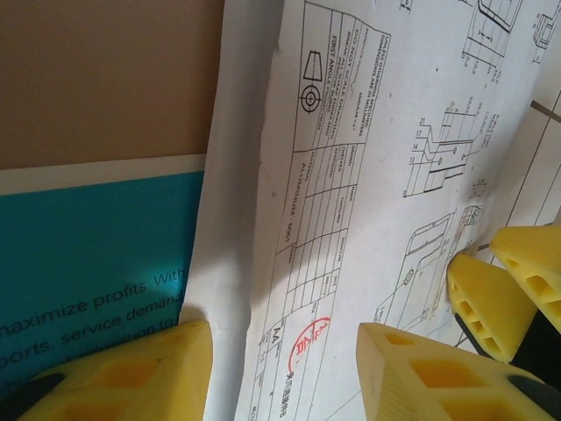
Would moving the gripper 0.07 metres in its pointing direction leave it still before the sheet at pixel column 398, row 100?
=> no
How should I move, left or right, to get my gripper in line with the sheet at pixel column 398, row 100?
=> right
